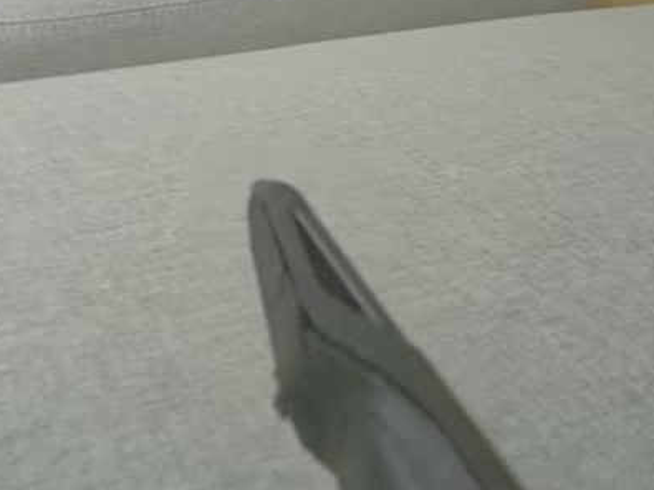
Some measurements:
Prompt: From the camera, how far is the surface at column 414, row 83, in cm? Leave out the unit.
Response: 32.5

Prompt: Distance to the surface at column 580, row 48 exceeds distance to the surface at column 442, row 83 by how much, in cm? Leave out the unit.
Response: 5.5

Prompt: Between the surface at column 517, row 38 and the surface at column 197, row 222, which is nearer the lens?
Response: surface at column 197, row 222

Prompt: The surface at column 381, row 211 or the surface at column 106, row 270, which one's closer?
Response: surface at column 106, row 270

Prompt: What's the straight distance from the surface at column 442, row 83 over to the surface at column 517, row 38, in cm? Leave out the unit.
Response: 8.3

